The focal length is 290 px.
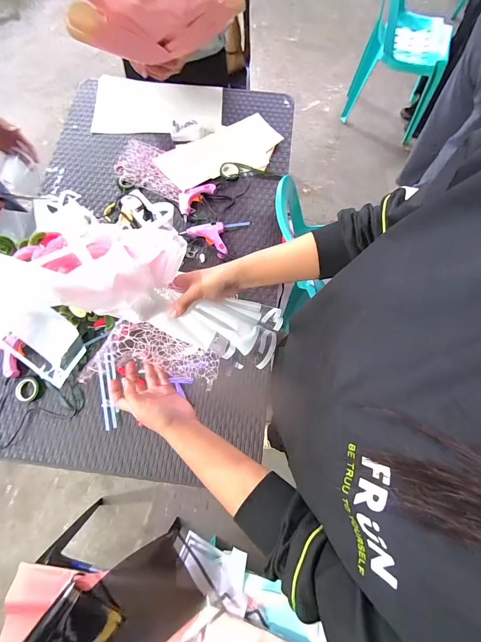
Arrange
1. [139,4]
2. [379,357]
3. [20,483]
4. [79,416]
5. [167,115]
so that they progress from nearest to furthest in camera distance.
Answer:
[379,357]
[139,4]
[79,416]
[167,115]
[20,483]

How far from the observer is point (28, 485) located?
4.341 ft

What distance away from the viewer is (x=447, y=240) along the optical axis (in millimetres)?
210

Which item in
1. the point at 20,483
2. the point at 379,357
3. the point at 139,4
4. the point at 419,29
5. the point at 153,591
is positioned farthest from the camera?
the point at 419,29

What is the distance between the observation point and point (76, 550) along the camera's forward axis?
3.788 ft

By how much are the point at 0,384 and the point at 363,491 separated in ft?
2.739

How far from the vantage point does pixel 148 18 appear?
532 mm

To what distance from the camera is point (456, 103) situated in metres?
1.125

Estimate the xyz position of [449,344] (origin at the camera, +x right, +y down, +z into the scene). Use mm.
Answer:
(133, 15, 188)

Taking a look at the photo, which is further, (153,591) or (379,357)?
(153,591)

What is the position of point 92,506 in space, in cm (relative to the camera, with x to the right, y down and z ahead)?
(-62.8, 78.5, 124.7)

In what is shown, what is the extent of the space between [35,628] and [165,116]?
1.513 m

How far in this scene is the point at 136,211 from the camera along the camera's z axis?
31.57 inches

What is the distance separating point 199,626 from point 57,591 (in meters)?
0.401

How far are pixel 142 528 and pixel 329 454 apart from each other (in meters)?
1.358

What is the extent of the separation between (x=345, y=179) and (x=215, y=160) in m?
1.169

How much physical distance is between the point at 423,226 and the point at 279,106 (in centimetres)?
95.5

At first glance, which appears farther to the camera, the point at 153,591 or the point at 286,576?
the point at 153,591

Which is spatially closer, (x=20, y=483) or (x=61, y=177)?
(x=61, y=177)

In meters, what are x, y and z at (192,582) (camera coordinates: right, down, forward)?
(-0.139, 0.755, 0.847)

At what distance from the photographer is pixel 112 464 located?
2.153 ft

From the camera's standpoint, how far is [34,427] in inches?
26.98

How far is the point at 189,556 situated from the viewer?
0.891 meters
